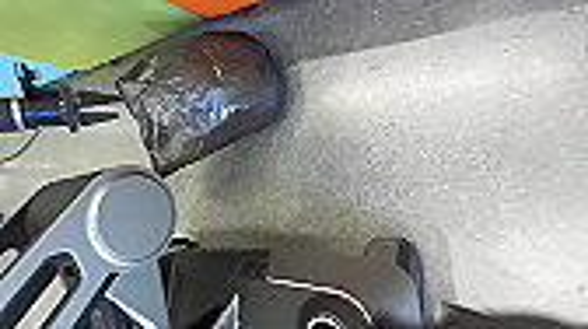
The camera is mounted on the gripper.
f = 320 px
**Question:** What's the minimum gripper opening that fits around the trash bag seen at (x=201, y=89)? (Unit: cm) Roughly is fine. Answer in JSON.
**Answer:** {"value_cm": 28}

